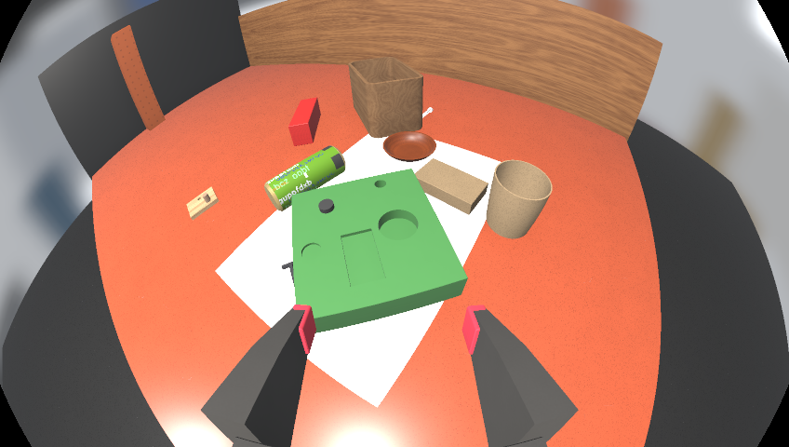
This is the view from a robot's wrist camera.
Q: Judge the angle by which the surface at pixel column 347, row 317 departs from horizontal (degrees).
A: 90°
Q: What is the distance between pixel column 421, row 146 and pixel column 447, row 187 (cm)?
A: 14.6 centimetres
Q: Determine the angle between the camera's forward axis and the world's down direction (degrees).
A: 41°
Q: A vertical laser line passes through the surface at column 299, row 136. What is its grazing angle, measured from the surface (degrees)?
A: 0°
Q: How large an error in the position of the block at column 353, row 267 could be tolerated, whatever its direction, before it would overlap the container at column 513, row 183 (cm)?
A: 7.9 centimetres
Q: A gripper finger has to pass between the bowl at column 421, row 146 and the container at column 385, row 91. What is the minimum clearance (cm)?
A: 2.6 centimetres
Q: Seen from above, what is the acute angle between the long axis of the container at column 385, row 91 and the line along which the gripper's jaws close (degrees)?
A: 72°
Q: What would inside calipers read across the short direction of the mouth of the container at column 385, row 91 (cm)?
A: 10.5 centimetres
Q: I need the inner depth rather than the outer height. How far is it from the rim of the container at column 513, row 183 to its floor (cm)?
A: 7.3 centimetres
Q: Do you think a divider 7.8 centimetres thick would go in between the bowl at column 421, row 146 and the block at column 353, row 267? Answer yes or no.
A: No
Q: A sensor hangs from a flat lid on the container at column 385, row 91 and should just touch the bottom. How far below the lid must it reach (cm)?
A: 11.2 centimetres
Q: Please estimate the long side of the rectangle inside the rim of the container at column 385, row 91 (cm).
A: 19.3 centimetres
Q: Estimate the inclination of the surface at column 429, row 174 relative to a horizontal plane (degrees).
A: 0°
